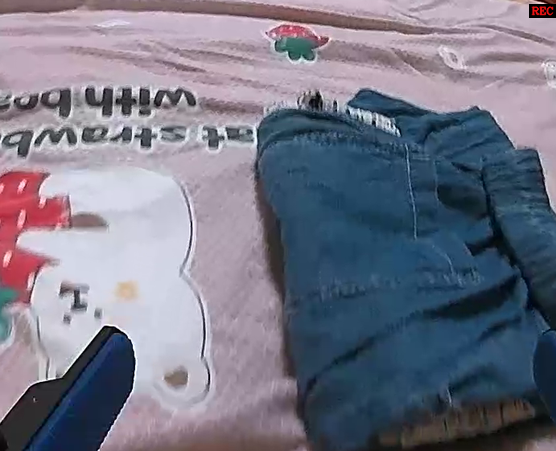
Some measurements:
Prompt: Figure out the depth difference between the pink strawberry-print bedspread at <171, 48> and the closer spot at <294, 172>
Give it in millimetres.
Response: 128 mm

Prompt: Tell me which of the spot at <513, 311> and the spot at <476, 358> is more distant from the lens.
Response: the spot at <513, 311>

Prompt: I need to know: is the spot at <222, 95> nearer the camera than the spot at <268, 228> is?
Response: no

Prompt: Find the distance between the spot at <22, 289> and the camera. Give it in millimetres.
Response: 205 mm

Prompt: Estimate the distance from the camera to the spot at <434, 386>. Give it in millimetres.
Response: 148 mm

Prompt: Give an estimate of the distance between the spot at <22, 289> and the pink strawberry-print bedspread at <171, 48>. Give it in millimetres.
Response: 227 mm

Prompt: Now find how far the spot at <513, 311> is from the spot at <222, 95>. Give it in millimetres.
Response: 234 mm

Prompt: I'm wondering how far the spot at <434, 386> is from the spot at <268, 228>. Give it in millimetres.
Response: 133 mm

